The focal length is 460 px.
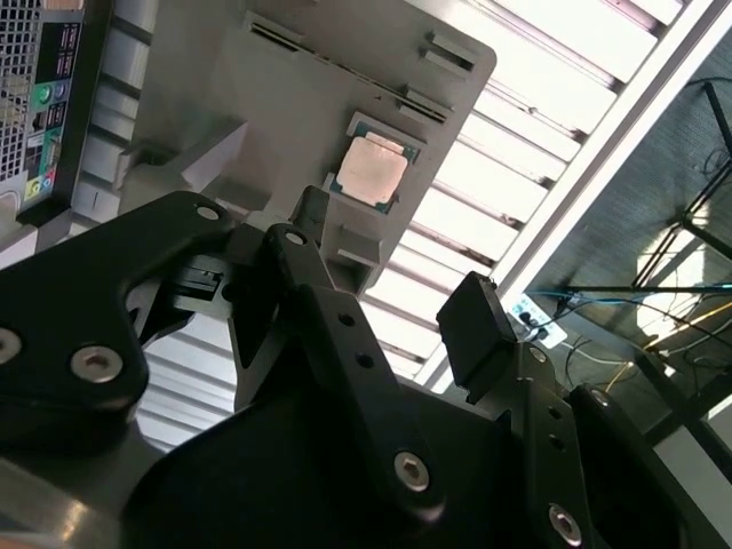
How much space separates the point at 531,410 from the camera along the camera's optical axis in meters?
0.091

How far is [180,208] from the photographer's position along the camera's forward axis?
104 millimetres

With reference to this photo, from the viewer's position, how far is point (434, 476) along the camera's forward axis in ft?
0.214

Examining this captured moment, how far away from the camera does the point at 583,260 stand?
1310 mm

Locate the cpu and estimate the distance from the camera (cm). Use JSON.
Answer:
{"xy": [373, 170], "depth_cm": 32.8}

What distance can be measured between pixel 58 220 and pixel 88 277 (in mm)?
328

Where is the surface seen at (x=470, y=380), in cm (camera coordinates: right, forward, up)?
(3.1, 13.1, -3.2)

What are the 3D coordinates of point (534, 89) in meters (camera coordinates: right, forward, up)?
(0.121, 0.320, 0.129)

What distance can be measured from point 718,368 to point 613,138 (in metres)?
1.564

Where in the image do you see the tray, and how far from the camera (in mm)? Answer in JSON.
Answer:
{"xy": [286, 92], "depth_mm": 317}

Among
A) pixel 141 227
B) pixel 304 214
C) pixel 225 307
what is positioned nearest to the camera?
pixel 141 227

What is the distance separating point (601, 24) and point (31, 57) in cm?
35.5

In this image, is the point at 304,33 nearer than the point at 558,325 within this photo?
Yes

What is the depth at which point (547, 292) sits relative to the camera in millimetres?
1319

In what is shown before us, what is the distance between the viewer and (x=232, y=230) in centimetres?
11.2

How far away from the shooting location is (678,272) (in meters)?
1.308

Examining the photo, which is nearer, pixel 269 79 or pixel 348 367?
pixel 348 367

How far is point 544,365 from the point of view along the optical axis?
119 mm

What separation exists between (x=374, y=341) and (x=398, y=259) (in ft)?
0.990
